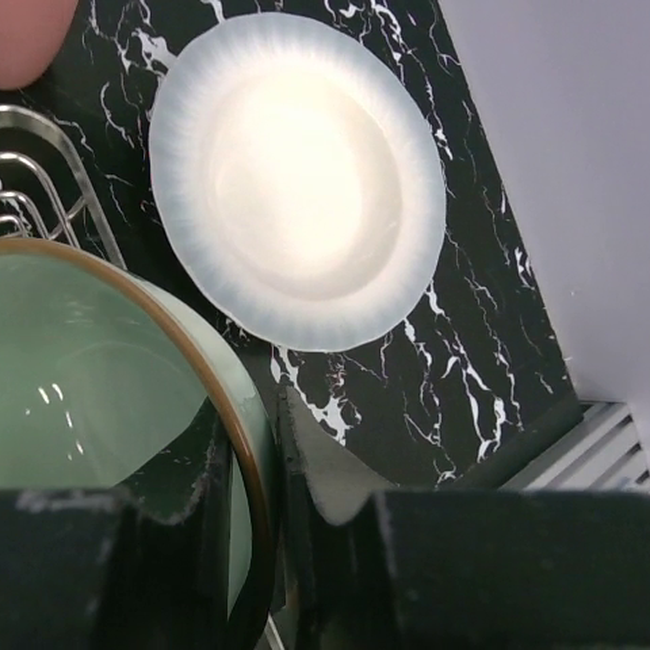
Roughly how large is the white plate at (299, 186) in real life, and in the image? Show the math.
Actual size ≈ 20.7 cm
Edges: (200, 36), (393, 326)
Apparent size = √((393 - 200)² + (326 - 36)²) = 348 px
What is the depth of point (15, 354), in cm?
16.2
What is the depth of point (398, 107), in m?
0.361
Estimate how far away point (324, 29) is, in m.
0.337
